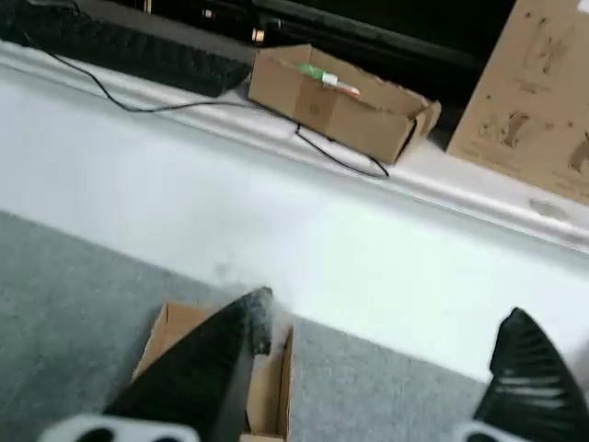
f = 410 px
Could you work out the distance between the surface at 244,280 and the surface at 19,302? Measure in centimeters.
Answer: I'd say 27.1cm.
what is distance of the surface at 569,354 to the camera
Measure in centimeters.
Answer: 50.2cm.
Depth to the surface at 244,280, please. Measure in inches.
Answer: Somewhere near 22.8in.
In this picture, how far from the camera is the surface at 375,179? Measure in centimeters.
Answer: 42.9cm.
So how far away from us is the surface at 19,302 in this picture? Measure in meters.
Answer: I'd estimate 0.500m.
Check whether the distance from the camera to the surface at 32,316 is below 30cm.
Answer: No.
